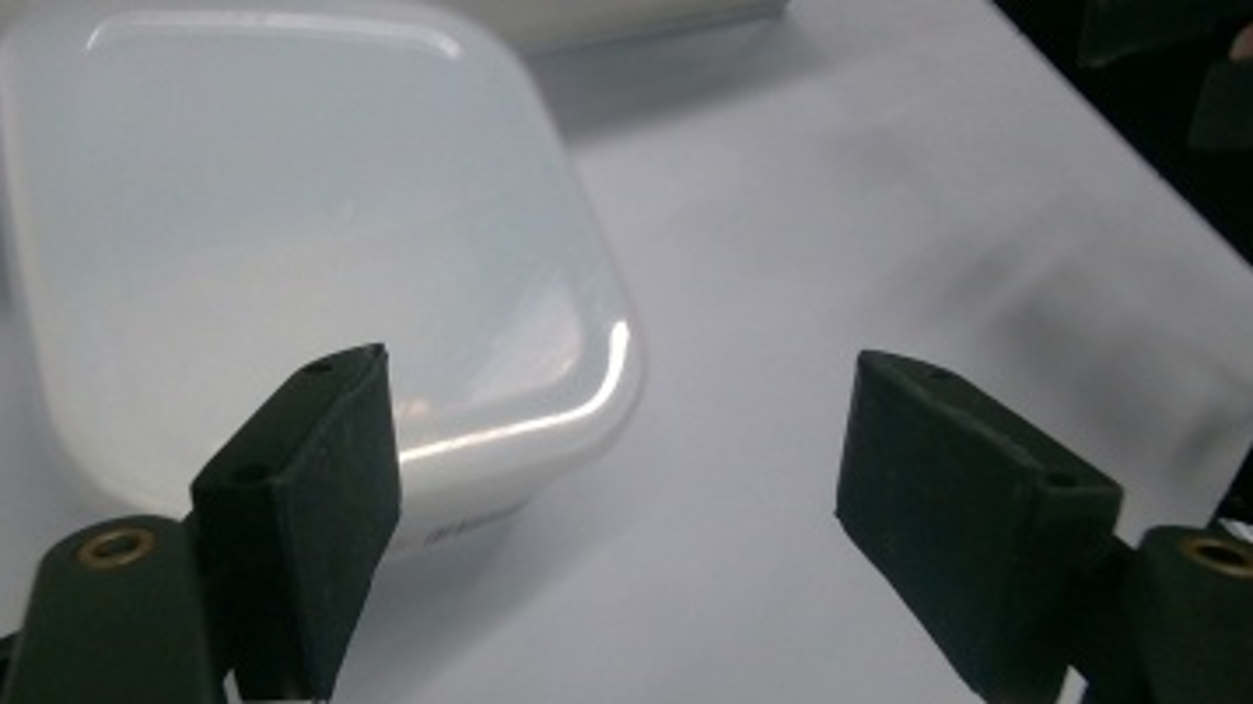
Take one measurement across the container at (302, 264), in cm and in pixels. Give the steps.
True size: about 11.1 cm
Edge pixels: (12, 276), (617, 276)
Apparent size = 617 - 12 = 605 px
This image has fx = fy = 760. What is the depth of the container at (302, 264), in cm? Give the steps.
Depth = focal length * true size / apparent size = 760 * 11.1 / 605 = 13.9 cm
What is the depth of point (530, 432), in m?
0.145
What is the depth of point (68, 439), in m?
0.116
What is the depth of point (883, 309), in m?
0.305
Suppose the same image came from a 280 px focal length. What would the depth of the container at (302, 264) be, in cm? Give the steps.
Depth = focal length * true size / apparent size = 280 * 11.1 / 605 = 5.1 cm
